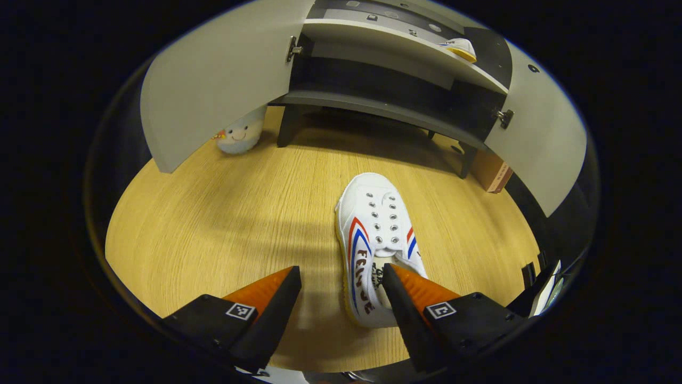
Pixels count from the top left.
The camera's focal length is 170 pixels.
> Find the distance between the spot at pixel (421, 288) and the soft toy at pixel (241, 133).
34.0 centimeters
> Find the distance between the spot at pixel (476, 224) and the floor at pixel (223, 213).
45.5 centimeters
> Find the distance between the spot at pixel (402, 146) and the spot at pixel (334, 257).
36.6 centimeters
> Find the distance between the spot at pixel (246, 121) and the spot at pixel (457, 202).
44.7 centimeters
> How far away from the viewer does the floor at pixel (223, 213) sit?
19.8 centimeters
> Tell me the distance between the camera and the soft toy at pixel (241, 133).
24.4 centimeters
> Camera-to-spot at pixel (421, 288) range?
9.5 centimeters
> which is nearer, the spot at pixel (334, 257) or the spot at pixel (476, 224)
The spot at pixel (334, 257)
